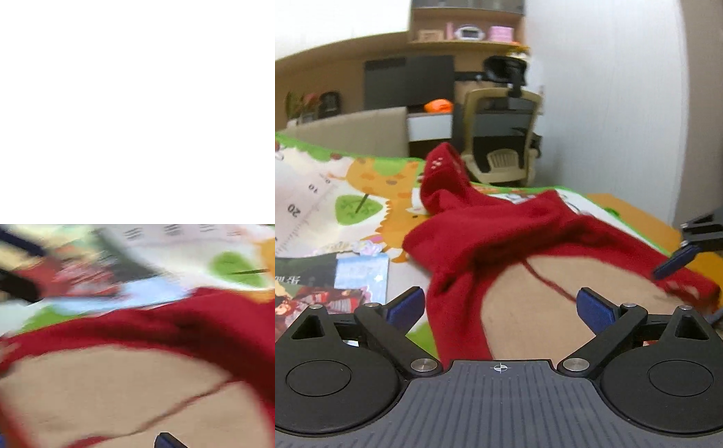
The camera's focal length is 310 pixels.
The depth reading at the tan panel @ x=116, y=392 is 27.1 cm.
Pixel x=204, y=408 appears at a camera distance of 27.6 cm.
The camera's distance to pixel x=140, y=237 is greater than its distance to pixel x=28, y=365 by 43.1 cm.
